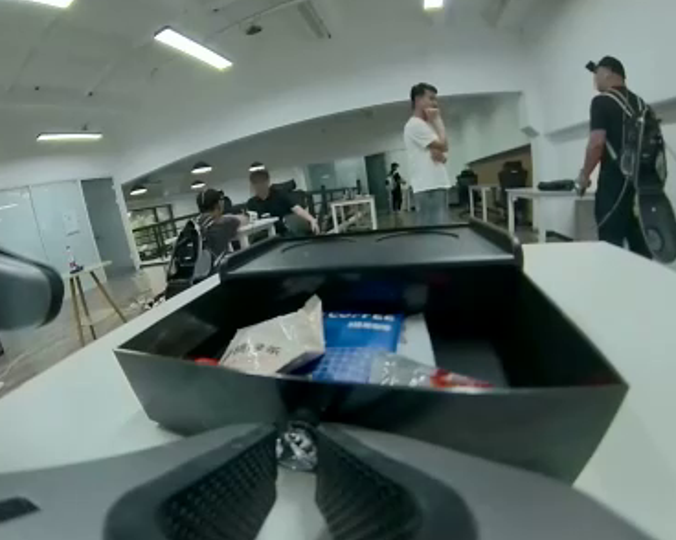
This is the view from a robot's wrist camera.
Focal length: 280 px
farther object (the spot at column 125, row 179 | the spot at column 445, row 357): the spot at column 125, row 179
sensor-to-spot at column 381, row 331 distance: 17 cm
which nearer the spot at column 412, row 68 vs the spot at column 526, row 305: the spot at column 526, row 305
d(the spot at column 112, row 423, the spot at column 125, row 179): 664 cm
